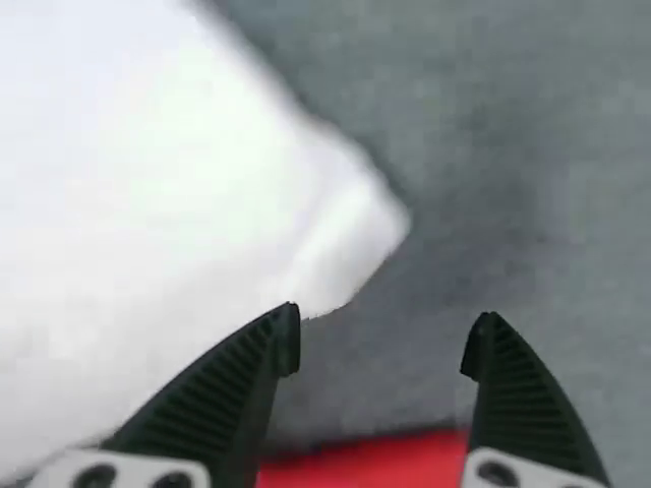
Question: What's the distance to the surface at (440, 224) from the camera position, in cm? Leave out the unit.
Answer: 22.8

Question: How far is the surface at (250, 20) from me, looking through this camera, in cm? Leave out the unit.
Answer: 17.8

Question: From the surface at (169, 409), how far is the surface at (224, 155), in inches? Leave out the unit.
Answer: 4.7

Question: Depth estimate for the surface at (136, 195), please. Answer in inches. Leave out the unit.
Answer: 7.2

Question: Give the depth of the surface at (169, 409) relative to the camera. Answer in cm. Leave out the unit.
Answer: 8.9

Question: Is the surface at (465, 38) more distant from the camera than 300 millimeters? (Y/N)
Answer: N.

